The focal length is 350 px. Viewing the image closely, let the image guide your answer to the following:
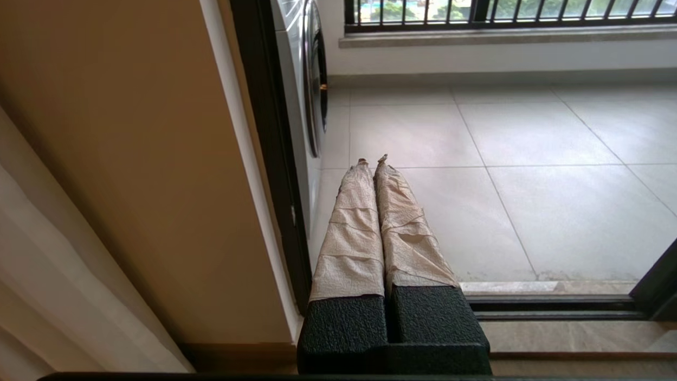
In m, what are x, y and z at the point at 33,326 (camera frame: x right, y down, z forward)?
(-0.425, 0.189, 0.493)

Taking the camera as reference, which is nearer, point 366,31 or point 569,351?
point 569,351

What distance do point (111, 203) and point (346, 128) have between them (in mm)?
1332

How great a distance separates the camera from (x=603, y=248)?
4.110 feet

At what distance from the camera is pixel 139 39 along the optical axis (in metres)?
0.40

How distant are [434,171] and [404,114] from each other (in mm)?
448

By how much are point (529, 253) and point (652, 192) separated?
0.67 meters

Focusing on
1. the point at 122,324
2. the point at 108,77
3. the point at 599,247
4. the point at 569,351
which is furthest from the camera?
the point at 599,247

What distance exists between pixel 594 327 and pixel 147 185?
1.18 meters

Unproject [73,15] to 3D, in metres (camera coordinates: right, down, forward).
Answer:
(-0.287, -0.189, 0.386)

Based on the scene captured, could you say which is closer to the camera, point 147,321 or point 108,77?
point 108,77

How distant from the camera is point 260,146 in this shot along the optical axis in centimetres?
60.1

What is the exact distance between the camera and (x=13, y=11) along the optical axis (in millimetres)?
384

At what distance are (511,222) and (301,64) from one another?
977 mm

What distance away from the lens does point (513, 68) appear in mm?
2035

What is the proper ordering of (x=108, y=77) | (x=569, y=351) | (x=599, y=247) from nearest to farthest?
1. (x=108, y=77)
2. (x=569, y=351)
3. (x=599, y=247)

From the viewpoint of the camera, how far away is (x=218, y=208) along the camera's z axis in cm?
57.4

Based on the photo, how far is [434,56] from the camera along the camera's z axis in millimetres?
1979

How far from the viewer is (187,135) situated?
0.49 metres

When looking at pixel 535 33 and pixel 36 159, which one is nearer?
pixel 36 159

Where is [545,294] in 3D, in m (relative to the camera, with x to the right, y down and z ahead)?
(0.646, 0.325, 1.095)

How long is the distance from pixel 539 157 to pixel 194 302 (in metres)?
1.53

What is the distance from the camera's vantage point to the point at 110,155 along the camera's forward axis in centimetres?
50.4
